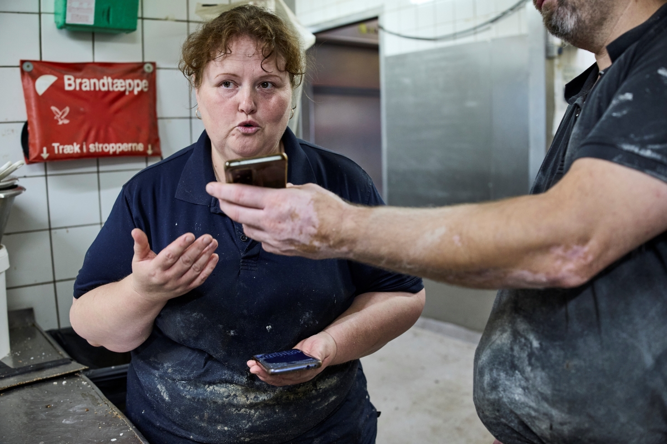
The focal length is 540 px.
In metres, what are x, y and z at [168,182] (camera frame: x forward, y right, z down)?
(1.38, -0.42, -0.10)

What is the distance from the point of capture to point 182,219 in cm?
134

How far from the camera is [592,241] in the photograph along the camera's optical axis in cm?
75

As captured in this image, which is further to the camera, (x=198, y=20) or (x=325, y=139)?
(x=325, y=139)

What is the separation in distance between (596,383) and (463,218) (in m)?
0.36

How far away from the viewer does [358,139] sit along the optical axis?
5855mm

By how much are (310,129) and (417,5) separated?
1.82m

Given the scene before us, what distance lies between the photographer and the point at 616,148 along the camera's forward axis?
74cm

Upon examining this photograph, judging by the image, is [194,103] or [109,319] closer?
[109,319]

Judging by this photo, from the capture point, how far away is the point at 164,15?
2.19 m

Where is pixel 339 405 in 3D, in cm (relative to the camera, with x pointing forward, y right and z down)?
(141, 2, 48)

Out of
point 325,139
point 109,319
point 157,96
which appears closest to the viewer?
point 109,319

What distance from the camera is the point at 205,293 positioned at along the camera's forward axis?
129 centimetres

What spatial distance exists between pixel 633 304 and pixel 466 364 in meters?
2.75

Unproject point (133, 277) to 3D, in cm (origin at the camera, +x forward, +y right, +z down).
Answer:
(115, -43, 12)

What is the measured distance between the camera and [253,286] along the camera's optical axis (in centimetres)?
130

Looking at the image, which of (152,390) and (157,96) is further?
(157,96)

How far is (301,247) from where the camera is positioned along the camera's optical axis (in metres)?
0.90

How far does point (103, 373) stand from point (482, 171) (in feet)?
8.75

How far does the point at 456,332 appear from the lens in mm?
3926

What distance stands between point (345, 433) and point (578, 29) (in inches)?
42.2

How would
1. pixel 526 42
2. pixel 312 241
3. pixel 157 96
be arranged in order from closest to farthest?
pixel 312 241
pixel 157 96
pixel 526 42

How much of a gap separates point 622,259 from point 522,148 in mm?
2664
